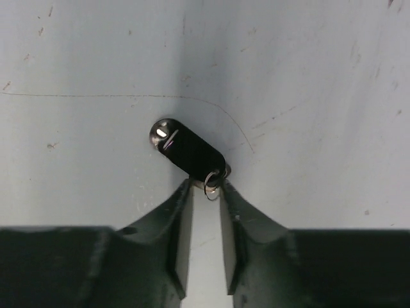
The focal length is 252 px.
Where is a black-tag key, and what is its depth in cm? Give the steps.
Position in the image: (189, 149)
Edge pixels: (176, 166), (202, 139)
Apparent size = sqrt((202 - 176)^2 + (166 - 139)^2) = 37 px
True size: about 2.1 cm
Depth = focal length * true size / apparent size = 252 * 2.1 / 37 = 14.3 cm
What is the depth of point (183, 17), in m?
0.124
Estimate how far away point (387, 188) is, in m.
0.160
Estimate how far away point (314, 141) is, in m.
0.148
